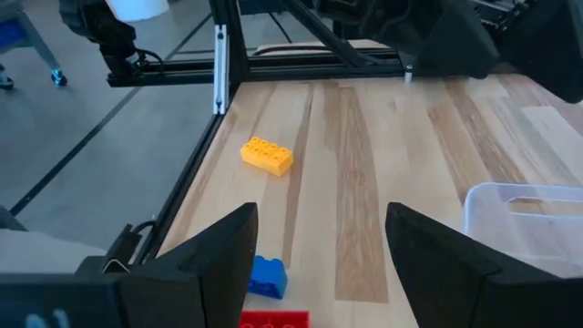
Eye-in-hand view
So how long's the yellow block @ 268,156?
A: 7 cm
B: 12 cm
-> A: 7 cm
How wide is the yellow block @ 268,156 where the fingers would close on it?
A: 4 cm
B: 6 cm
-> A: 4 cm
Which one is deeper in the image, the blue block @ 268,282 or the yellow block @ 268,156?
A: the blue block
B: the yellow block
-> B: the yellow block
